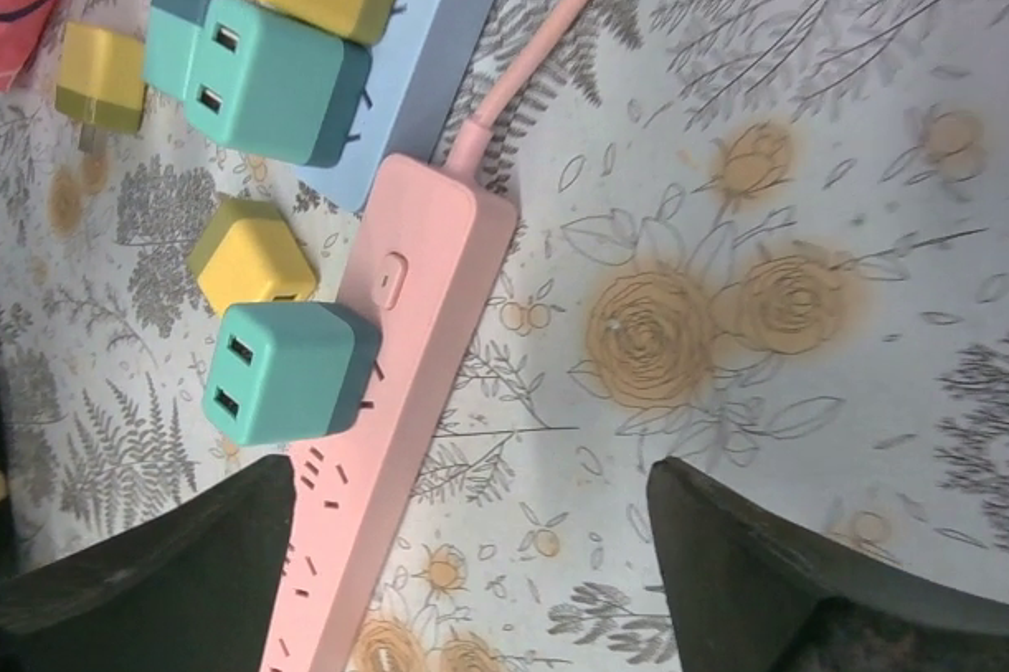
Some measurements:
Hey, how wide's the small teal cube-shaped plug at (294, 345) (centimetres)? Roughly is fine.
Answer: 5
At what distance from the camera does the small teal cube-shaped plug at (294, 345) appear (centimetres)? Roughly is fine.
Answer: 21
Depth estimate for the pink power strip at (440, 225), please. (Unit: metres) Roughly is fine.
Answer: 0.22
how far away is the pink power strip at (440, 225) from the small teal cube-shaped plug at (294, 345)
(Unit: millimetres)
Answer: 58
